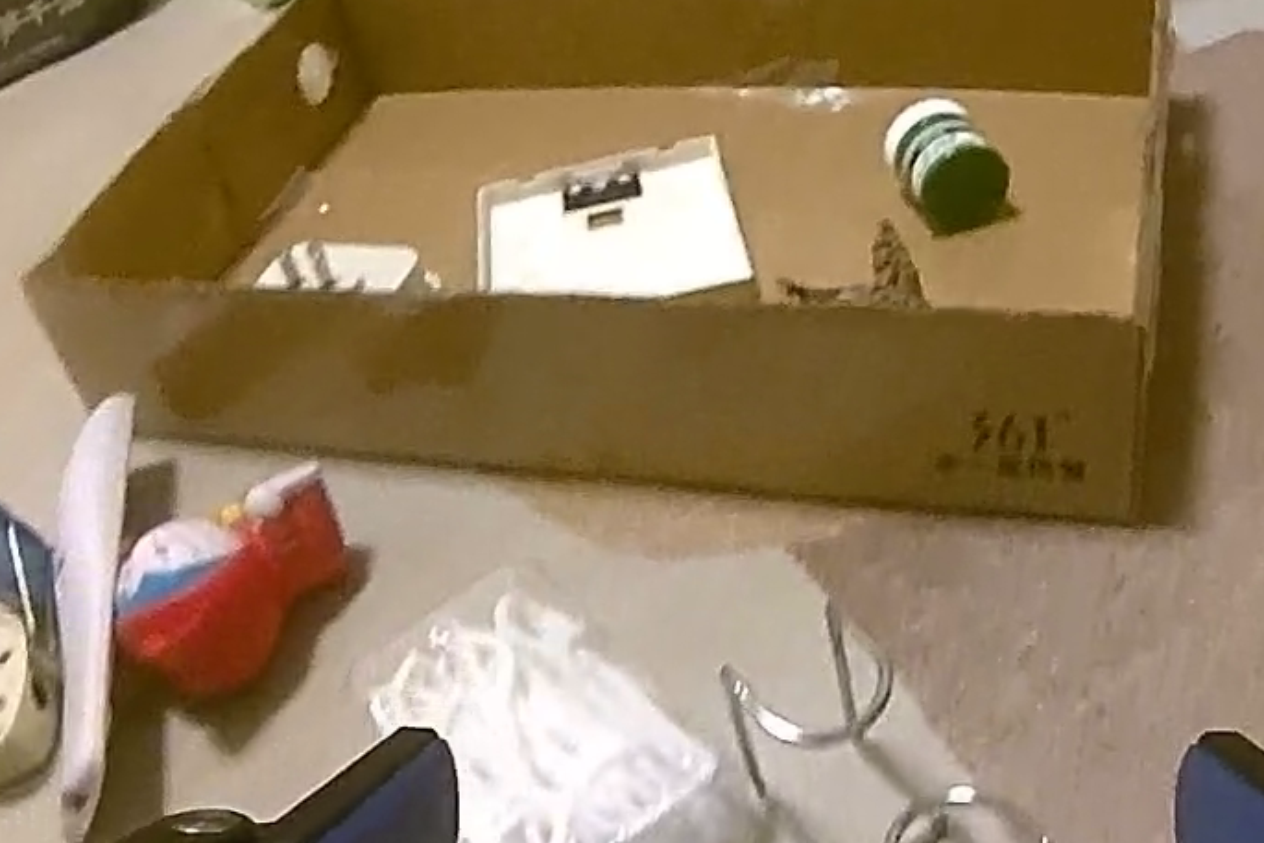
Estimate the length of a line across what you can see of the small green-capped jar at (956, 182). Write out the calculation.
Physical span ≈ 4.5 cm
Opposite edges: (900, 117), (992, 223)
Apparent span = sqrt((992 - 900)^2 + (223 - 117)^2) = 140 px
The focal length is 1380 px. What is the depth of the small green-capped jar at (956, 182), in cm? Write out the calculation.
Distance = focal length * physical span / apparent span = 1380 * 4.5 / 140 = 44.4 cm
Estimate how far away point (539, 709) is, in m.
0.29
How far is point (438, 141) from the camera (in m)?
0.53
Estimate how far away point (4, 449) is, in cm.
42.6
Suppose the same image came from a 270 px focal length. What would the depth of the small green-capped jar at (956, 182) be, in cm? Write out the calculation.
Distance = focal length * physical span / apparent span = 270 * 4.5 / 140 = 8.7 cm
